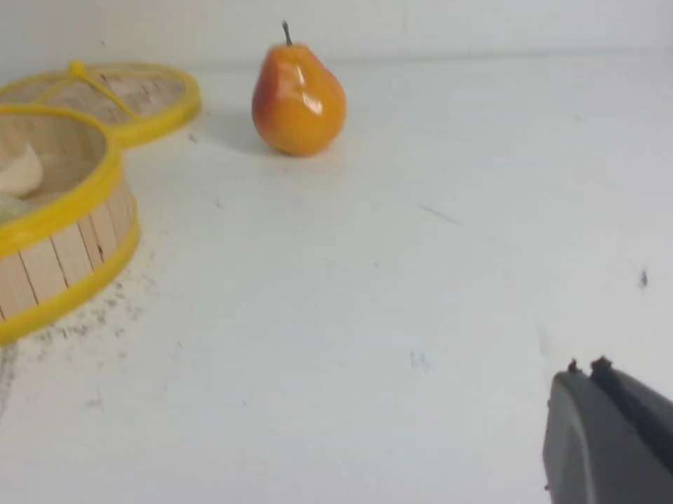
[request] From the camera's viewpoint, is the point at (33,318) closer in than the point at (373,235)? True or false?
[reply] True
[request] Need depth of the point at (279,204) from the camera. Answer in a sentence.
[reply] The image puts the point at (279,204) at a depth of 46.9 cm.
[request] Tell me how far into the scene the point at (19,329) sits, measured from the camera. Answer in a sentence.
[reply] The image puts the point at (19,329) at a depth of 35.3 cm.
[request] Is the point at (587,191) less than 80 cm out from the lens? True or false?
[reply] True
[request] dist the point at (19,329) to the point at (37,148)? Answer in a sentence.
[reply] distance from the point at (19,329) to the point at (37,148) is roughly 18.9 cm
[request] Which is the far one, the point at (37,148) or the point at (440,440)? Answer in a sentence.
[reply] Of the point at (37,148) and the point at (440,440), the more distant from the viewpoint is the point at (37,148).
